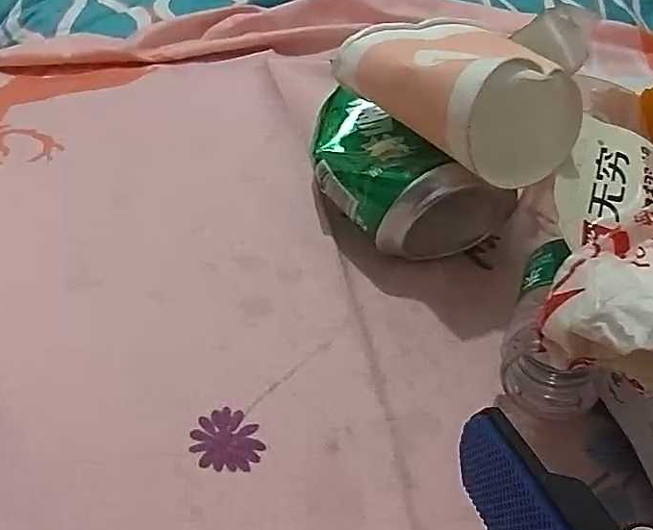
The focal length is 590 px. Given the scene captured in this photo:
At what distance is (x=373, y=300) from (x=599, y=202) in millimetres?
104

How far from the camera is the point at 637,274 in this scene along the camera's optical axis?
0.473 ft

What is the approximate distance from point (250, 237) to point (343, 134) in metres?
0.066

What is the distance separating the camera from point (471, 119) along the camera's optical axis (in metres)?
0.194

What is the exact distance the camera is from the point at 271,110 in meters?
0.364

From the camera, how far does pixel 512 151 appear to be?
8.12 inches

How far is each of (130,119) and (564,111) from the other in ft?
0.887

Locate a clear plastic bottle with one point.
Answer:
[548,374]

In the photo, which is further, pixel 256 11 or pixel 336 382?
pixel 256 11

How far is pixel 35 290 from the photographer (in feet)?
0.804

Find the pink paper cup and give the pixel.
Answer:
(457,100)

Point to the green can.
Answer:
(389,182)

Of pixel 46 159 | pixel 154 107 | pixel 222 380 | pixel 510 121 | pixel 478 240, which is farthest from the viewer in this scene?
pixel 154 107

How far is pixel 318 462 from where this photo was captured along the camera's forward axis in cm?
19.8

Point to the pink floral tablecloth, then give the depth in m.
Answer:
[91,288], 0.249 m

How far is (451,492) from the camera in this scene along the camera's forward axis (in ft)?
0.632

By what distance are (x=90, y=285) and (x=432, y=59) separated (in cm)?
17.5

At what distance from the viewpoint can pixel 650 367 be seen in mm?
151

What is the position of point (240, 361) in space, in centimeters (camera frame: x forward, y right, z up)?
(22.7, -3.3, -3.8)

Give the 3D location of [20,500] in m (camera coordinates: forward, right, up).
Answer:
(0.173, -0.103, -0.083)

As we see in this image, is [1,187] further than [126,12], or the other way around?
[126,12]
